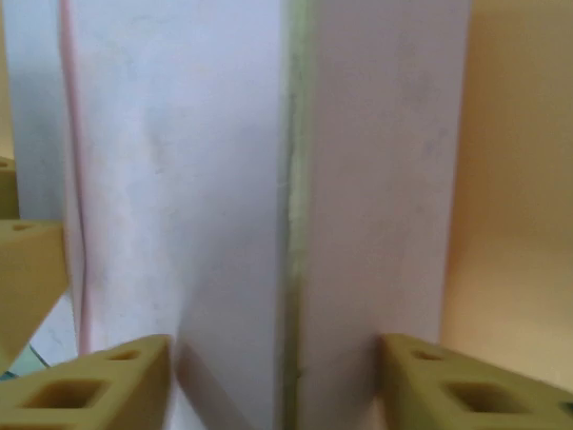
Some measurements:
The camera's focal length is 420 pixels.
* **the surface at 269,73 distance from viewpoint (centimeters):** 6.3
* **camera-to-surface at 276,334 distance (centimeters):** 7.0
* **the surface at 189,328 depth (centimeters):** 8.7
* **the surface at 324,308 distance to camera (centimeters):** 7.4
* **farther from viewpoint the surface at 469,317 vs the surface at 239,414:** surface at 469,317
